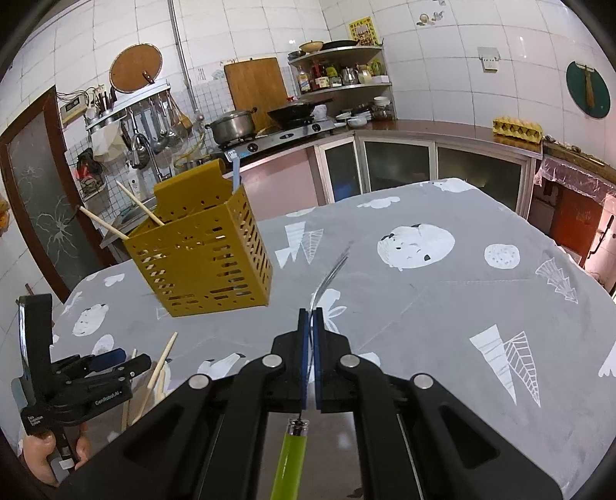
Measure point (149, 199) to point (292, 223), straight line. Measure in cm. Roughly 118.3 centimetres.
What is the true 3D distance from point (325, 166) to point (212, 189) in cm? Roughly 115.8 centimetres.
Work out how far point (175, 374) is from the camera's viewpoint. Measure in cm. Roughly 20.7 centimetres.
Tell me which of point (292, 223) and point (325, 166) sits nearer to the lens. Point (292, 223).
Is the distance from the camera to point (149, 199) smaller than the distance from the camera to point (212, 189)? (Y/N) N.
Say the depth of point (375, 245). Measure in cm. Roughly 31.8 centimetres.
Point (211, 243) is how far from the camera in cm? Roughly 23.0 centimetres.
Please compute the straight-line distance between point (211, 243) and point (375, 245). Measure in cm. Roughly 21.1 centimetres.
